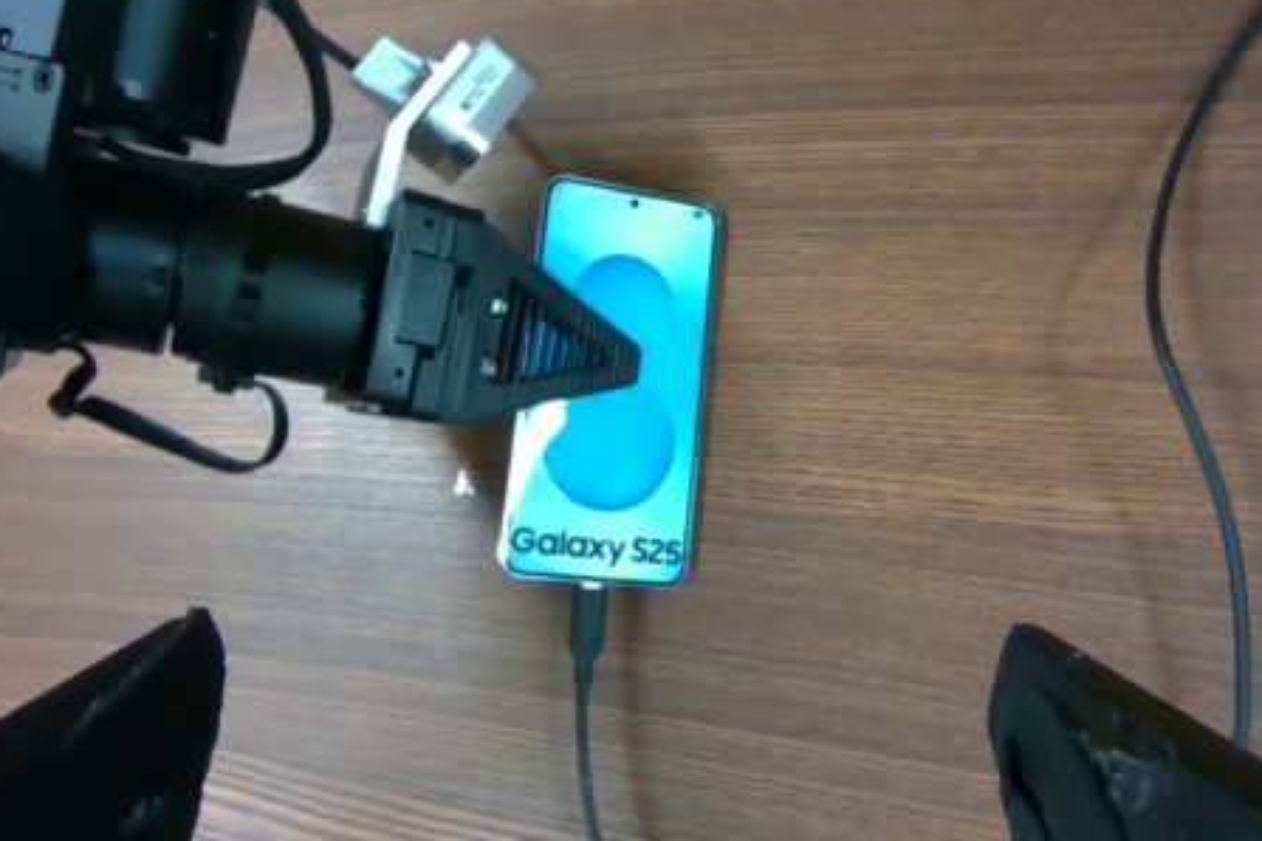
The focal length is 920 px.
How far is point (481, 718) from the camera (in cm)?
35.6
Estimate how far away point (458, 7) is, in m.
0.422
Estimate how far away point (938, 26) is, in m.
0.354
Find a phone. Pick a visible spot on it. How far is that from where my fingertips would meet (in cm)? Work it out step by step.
Where the fingertips would meet: at (604, 666), depth ≈ 9.5 cm
Phone: at (599, 503), depth ≈ 33.3 cm
Forward = object depth − fingertip depth = 33.3 − 9.5 = 23.8 cm
Right of the fingertips ≈ -0.2 cm
Down from the fingertips ≈ 2.8 cm
Straight-line distance = √(forward² + right² + down²) = √(23.8² + (-0.2)² + 2.8²) = 24.0 cm
